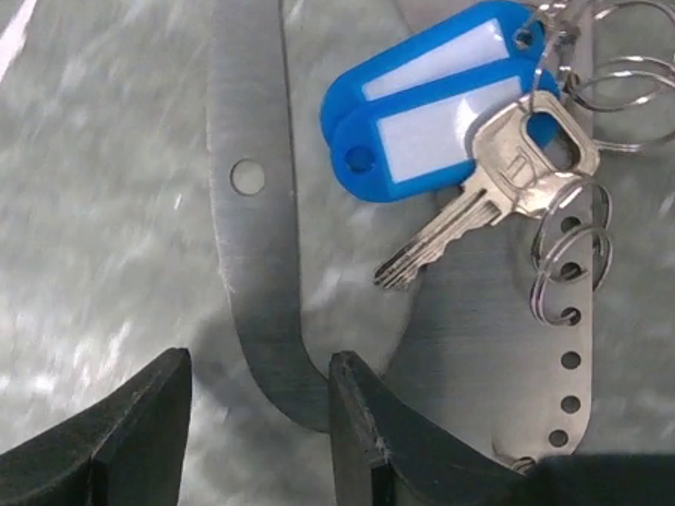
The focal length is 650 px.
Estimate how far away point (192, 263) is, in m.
0.15
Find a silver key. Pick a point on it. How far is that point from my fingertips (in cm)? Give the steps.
Where the fingertips would meet: at (259, 365), depth ≈ 14.9 cm
Silver key: at (518, 182), depth ≈ 13.5 cm
Ahead = object depth - fingertip depth = 13.5 - 14.9 = -1.4 cm
Right of the fingertips ≈ 5.4 cm
Down from the fingertips ≈ -4.0 cm
Total distance = √(ahead² + right² + down²) = √((-1.4)² + 5.4² + (-4.0)²) = 6.9 cm
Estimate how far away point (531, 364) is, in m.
0.15
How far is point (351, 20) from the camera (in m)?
0.14
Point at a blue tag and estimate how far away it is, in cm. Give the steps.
Position in the image: (402, 137)
Opposite edges: (424, 85), (455, 184)
Size in pixels = √((455 - 424)² + (184 - 85)²) = 104 px
True size ≈ 2.1 cm
Distance from the camera = focal length × true size / size in pixels = 650 × 2.1 / 104 = 13.1 cm
